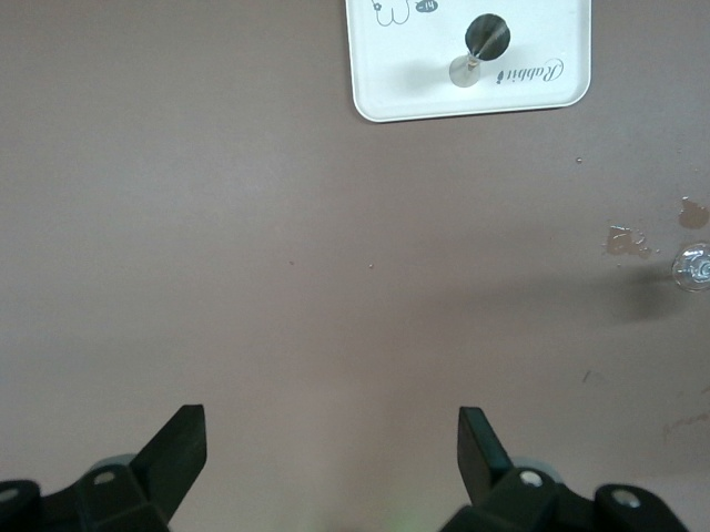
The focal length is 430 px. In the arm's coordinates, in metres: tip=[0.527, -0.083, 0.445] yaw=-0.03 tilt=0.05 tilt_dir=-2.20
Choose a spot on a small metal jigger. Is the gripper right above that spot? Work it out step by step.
Small metal jigger: pixel (486, 33)
Spot straight below the gripper: (360, 273)
Offset right in the picture ≈ 0.140 m
Offset up in the picture ≈ 0.268 m
Picture right, in the arm's axes = (cos(yaw), sin(yaw)) = (cos(-0.03), sin(-0.03)) = (1.000, -0.030)
Picture up, in the arm's axes = (-sin(yaw), cos(yaw)) = (0.030, 1.000)
Move = offset right × picture right + offset up × picture up = 0.140 × (1.000, -0.030) + 0.268 × (0.030, 1.000) = (0.148, 0.264) m
Goal = tip + move = (0.527, -0.083) + (0.148, 0.264) = (0.675, 0.181) m
Length of the move = √(0.148² + 0.264²) = 0.303 m
Lined up (within 0.02 m)? 0.303 ≥ 0.02, so no
